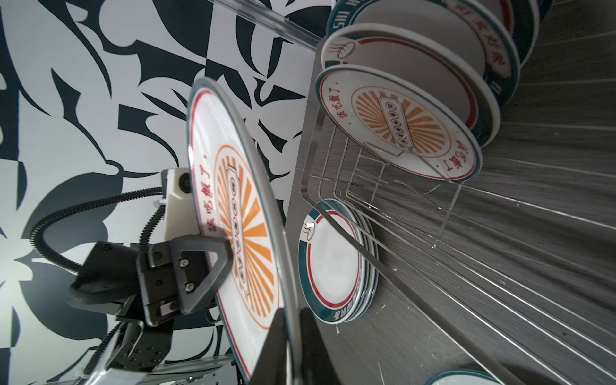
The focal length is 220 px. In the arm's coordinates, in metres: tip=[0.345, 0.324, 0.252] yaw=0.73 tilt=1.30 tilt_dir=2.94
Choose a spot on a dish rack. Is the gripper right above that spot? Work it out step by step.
Dish rack: at (360, 186)
Where the gripper would land: (536, 306)
Error right in the picture ≈ -0.174 m
Error up in the picture ≈ 0.180 m
Picture right, in the arm's axes = (cos(yaw), sin(yaw)) = (cos(0.73), sin(0.73)) = (0.745, 0.667)
Picture up, in the arm's axes = (-sin(yaw), cos(yaw)) = (-0.667, 0.745)
Move = error right × picture right + error up × picture up = -0.174 × (0.745, 0.667) + 0.180 × (-0.667, 0.745) = (-0.250, 0.018) m
Target = tip + move = (0.345, 0.324) + (-0.250, 0.018) = (0.095, 0.342) m
Length of the move = √((-0.250)² + 0.018²) = 0.251 m
Lined up (within 0.02 m)? 0.251 ≥ 0.02, so no
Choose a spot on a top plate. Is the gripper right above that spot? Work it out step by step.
Top plate: at (238, 214)
Where the gripper would land: (536, 306)
Error right in the picture ≈ -0.041 m
Error up in the picture ≈ 0.054 m
Picture right, in the arm's axes = (cos(yaw), sin(yaw)) = (cos(0.73), sin(0.73)) = (0.745, 0.667)
Picture up, in the arm's axes = (-sin(yaw), cos(yaw)) = (-0.667, 0.745)
Move = error right × picture right + error up × picture up = -0.041 × (0.745, 0.667) + 0.054 × (-0.667, 0.745) = (-0.067, 0.013) m
Target = tip + move = (0.345, 0.324) + (-0.067, 0.013) = (0.278, 0.337) m
Length of the move = √((-0.067)² + 0.013²) = 0.068 m
Lined up (within 0.02 m)? 0.068 ≥ 0.02, so no
